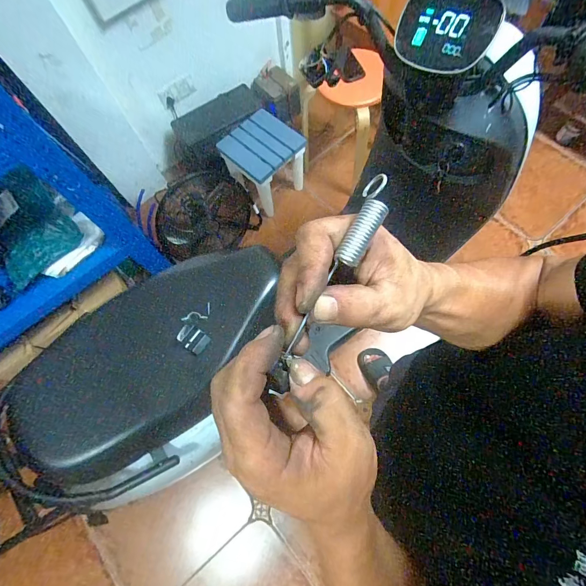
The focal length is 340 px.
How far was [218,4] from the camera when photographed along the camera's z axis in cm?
128.1

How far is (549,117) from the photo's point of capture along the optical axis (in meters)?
1.477

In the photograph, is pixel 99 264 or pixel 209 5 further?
pixel 209 5

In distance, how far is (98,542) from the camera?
3.787 ft

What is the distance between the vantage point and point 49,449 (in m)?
0.575

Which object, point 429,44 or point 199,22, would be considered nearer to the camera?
point 429,44

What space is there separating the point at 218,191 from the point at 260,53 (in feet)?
2.111

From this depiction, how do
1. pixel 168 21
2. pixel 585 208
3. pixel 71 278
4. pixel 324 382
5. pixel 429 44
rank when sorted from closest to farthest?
pixel 324 382 → pixel 429 44 → pixel 71 278 → pixel 168 21 → pixel 585 208

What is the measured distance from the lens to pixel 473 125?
2.040ft

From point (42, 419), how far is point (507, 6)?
0.983 metres

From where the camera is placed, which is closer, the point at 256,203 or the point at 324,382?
the point at 324,382

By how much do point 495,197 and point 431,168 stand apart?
17.6cm

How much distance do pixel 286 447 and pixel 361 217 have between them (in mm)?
128

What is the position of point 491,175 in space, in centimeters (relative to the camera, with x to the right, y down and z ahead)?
(42.2, -25.0, 72.8)

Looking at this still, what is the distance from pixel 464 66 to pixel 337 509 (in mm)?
640

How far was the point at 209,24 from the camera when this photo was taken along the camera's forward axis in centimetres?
132.3

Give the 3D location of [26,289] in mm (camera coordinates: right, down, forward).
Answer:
(-804, -11, 1035)

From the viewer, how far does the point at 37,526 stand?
568 millimetres

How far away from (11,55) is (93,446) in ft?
3.538

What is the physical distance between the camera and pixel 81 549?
1157 millimetres

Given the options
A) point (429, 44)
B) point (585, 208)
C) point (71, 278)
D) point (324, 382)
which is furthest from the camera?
point (585, 208)

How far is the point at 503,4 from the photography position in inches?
19.48

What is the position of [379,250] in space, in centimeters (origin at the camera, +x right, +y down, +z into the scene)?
(5.2, -2.5, 20.6)
